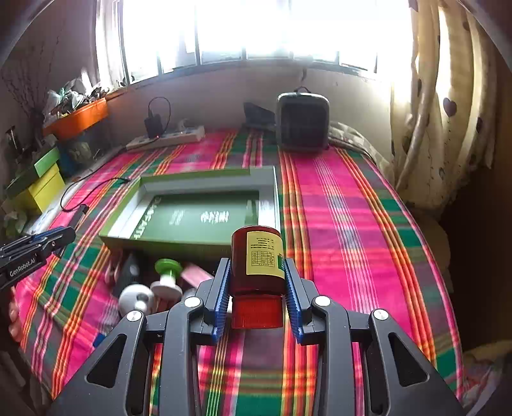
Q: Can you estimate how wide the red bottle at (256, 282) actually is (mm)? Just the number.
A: 28
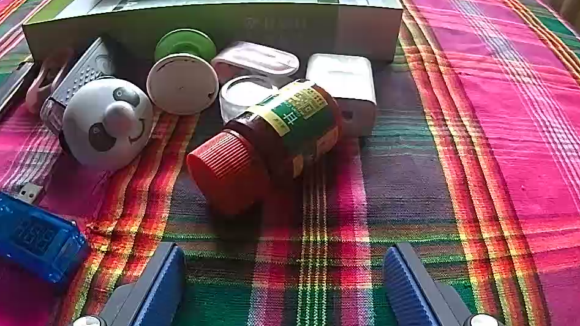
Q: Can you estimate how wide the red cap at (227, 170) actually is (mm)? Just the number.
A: 23
